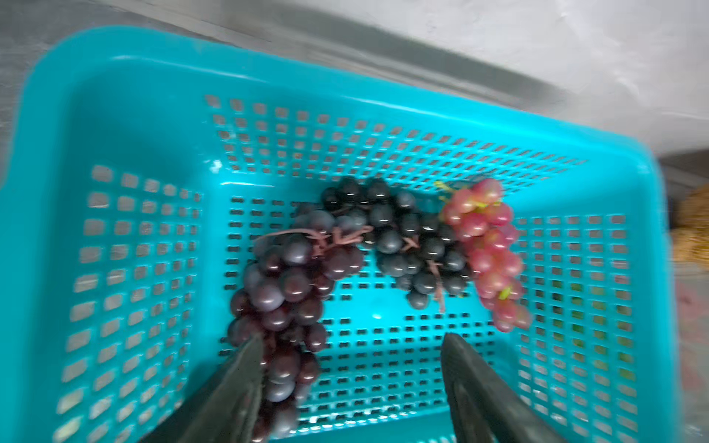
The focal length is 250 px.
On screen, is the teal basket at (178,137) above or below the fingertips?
above

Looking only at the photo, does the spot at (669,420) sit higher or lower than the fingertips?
lower

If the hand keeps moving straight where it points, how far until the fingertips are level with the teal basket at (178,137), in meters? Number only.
0.079

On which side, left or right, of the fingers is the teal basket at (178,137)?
left

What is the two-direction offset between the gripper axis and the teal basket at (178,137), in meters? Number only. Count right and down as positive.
[-0.097, -0.060]

